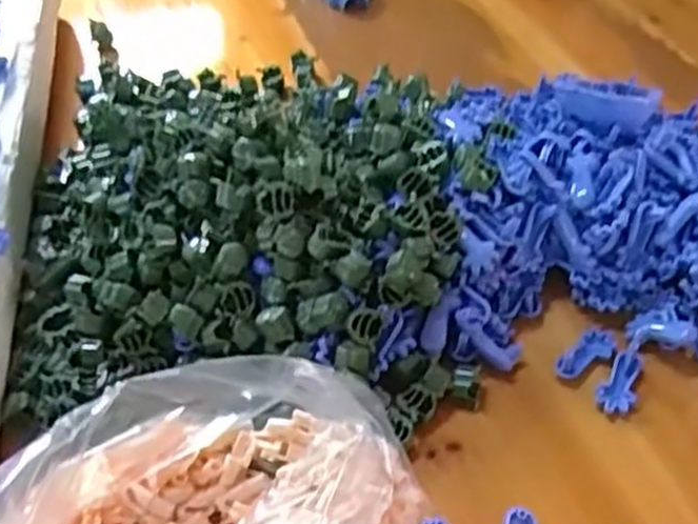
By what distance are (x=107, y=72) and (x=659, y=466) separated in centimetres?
46.8

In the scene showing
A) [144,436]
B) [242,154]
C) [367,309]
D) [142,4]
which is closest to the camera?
[144,436]

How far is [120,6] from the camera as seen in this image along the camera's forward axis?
0.737 metres

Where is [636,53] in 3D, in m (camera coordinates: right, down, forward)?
(0.224, -0.158, 0.623)

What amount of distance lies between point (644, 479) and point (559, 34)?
0.404 metres

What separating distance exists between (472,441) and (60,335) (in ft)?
0.743

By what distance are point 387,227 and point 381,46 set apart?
0.947 feet

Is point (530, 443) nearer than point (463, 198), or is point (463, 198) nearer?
point (530, 443)

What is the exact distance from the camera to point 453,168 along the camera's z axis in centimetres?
44.0

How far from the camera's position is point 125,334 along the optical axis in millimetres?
415

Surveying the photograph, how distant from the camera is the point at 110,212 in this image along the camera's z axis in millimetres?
463

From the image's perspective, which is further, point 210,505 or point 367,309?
point 367,309

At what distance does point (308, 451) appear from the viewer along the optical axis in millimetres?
346

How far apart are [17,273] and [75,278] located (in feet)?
0.160

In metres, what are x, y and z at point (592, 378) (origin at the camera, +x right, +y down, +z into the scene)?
(0.128, 0.062, 0.401)

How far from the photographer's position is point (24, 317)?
1.480ft

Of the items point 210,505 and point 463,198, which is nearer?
point 210,505

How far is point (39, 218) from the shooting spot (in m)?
0.513

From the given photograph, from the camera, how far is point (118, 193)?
465mm

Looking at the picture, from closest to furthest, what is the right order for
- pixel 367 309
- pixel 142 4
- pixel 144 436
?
pixel 144 436 < pixel 367 309 < pixel 142 4

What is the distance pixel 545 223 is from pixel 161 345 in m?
0.215

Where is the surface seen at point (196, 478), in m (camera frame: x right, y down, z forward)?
(-0.069, 0.100, 0.359)

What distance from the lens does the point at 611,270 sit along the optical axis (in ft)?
1.388
